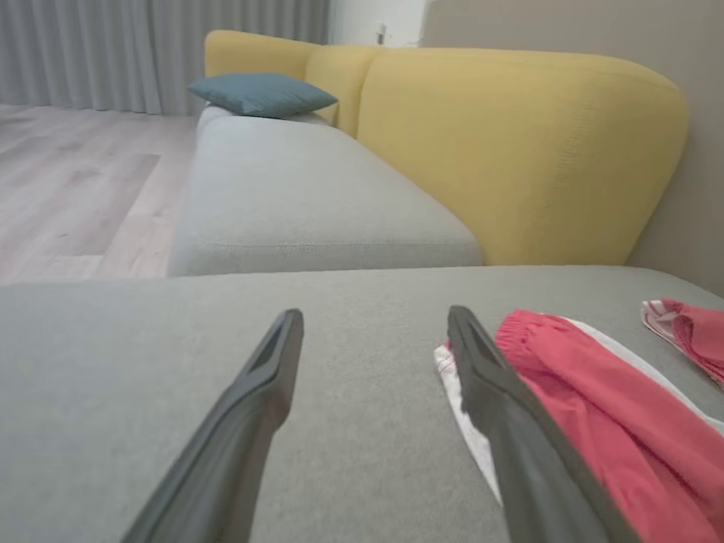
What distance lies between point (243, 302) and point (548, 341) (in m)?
0.27

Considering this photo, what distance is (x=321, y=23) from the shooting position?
10.852 ft

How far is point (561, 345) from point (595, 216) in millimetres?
563

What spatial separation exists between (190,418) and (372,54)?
1658mm

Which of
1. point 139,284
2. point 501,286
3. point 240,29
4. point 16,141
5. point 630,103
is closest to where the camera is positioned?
point 139,284

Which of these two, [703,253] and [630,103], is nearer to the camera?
[630,103]

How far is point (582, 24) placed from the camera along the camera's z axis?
2.972 ft

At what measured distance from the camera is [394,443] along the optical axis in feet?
0.77

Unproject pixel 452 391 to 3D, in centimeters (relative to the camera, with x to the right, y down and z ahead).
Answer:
(6.8, 9.1, 27.3)

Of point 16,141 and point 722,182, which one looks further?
point 16,141

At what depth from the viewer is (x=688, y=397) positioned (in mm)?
308

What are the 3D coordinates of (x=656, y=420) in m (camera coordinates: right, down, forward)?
(0.170, 0.086, 0.199)

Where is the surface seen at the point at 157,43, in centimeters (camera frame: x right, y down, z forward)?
(-166.1, -186.1, 304.2)

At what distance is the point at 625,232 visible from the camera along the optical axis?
723mm

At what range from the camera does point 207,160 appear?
0.90m

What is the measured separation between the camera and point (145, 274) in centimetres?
105.4

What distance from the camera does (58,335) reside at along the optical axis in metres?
0.29

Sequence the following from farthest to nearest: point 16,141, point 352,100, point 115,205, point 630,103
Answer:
point 16,141
point 352,100
point 115,205
point 630,103

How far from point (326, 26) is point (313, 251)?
3.49 metres

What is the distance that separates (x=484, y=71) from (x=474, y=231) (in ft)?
1.17

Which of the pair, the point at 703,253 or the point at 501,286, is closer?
the point at 501,286

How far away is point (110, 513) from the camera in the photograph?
0.18 metres

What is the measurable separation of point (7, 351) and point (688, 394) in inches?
22.50
